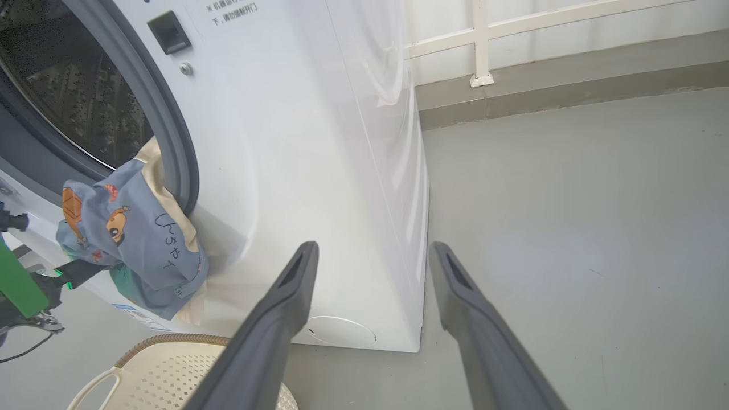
- How far do you reckon the steel drum at column 74, row 97 is from the grey gasket at column 165, row 114?
(A) 42 centimetres
(B) 79 centimetres
(C) 12 centimetres
(D) 22 centimetres
- (A)
- Guess how far the steel drum at column 74, row 97 is from the lens.
(A) 44 centimetres
(B) 22 centimetres
(C) 31 centimetres
- (A)
- Say whether the grey gasket at column 165, row 114 sits closer to the lens than the spot at column 548, row 158 does.
(A) No
(B) Yes
- (B)
- Which one is deeper in the image, the spot at column 262, row 24 or the spot at column 324, row 317?
(A) the spot at column 324, row 317
(B) the spot at column 262, row 24
- (A)
- Is the distance from the camera to the spot at column 277, row 185 smaller than the distance from the camera to the spot at column 246, row 257?
(A) No
(B) Yes
- (B)
- Is the spot at column 328, row 165 nearer the camera than the spot at column 630, row 323, or is it the reverse?
(A) the spot at column 328, row 165
(B) the spot at column 630, row 323
- (A)
- Roughly how far is the spot at column 548, row 158 from the spot at column 630, row 323 in the actual scene?
(A) 62 centimetres
(B) 41 centimetres
- (B)
